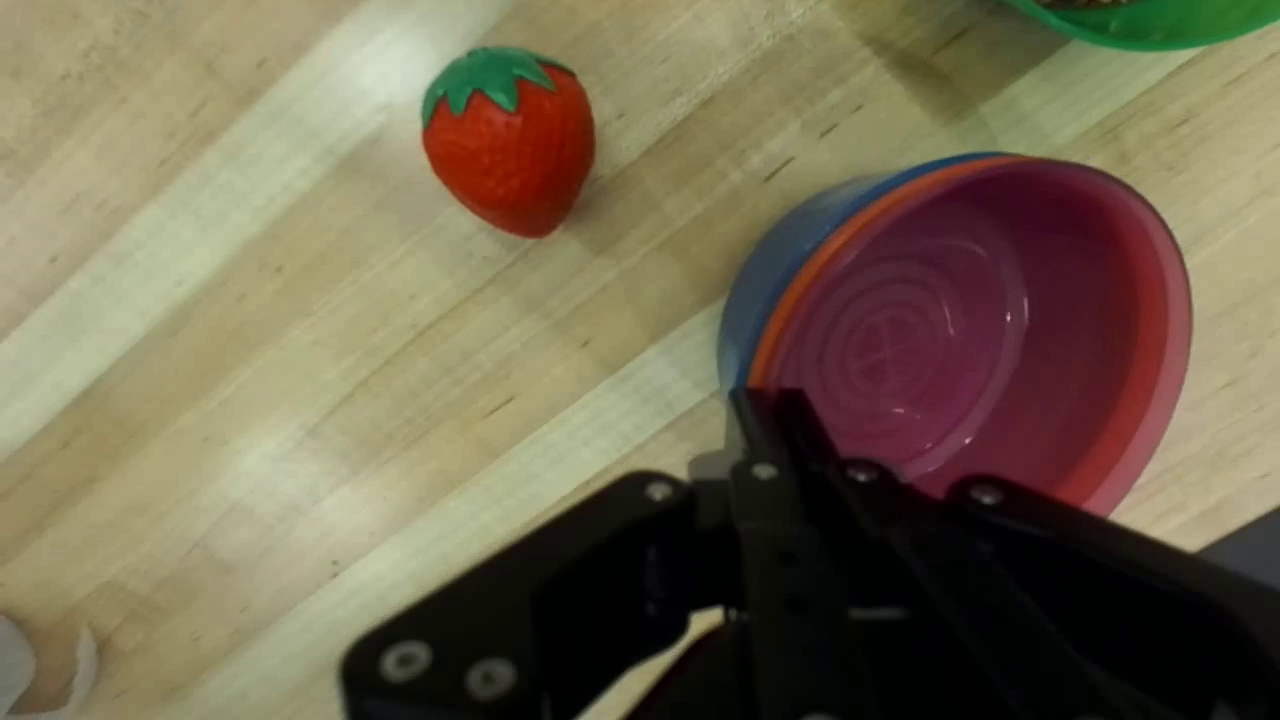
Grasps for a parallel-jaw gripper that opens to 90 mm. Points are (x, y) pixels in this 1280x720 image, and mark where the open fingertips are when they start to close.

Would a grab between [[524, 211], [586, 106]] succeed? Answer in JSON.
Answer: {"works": false, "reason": "too_narrow"}

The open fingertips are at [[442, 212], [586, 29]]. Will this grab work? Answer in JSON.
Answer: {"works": true}

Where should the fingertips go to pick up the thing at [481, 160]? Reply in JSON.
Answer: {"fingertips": [[425, 32], [610, 225]]}

